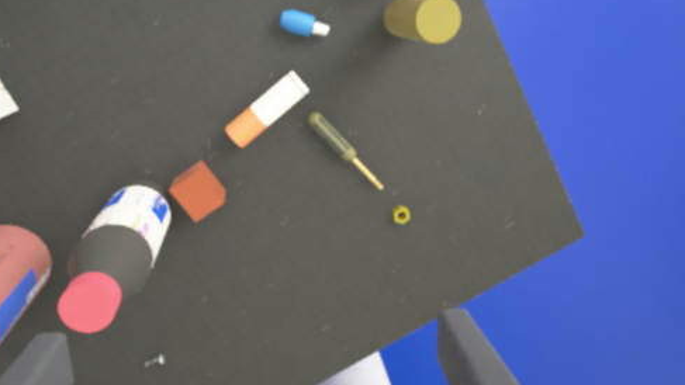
[INFO] claw alignment to the plug at <303, 24>: Right by 2.1cm; up by 6.2cm
[INFO] Image vertical correction to aim the jaws at the cylinder at <424, 18>: Up
[INFO] the battery at <266, 108> camera distance: 39.0cm
[INFO] fingertips to the cylinder at <424, 18> along approach axis: 22.7cm
